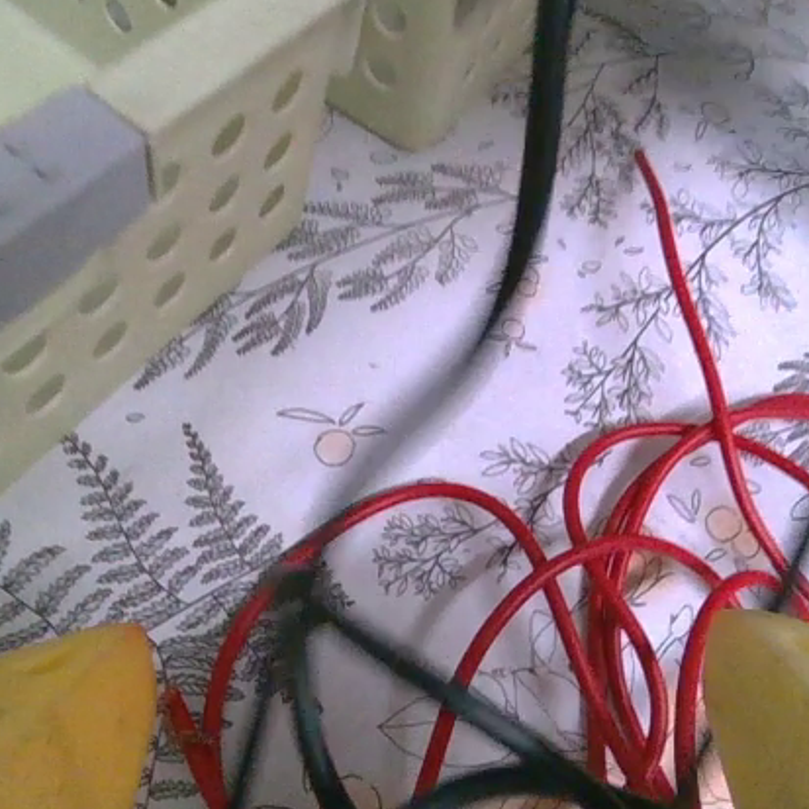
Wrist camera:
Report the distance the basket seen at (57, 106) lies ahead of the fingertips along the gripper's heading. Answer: 18 mm.
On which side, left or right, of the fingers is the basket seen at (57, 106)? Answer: Left.
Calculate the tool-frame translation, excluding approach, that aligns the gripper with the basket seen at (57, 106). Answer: 41 mm left; 62 mm up.
